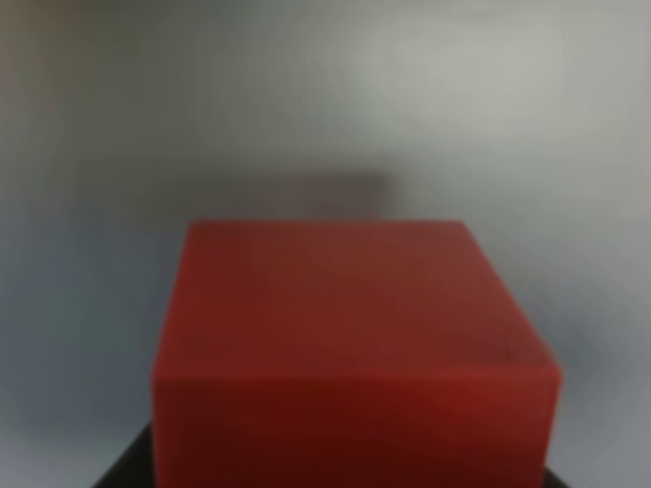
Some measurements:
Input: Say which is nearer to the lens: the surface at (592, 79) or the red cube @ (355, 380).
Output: The red cube @ (355, 380)
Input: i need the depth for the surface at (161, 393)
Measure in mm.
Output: About 77 mm
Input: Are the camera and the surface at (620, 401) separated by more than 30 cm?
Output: No
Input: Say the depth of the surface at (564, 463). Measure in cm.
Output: About 16.3 cm
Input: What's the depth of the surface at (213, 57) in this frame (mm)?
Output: About 134 mm
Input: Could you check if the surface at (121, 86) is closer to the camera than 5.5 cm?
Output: No
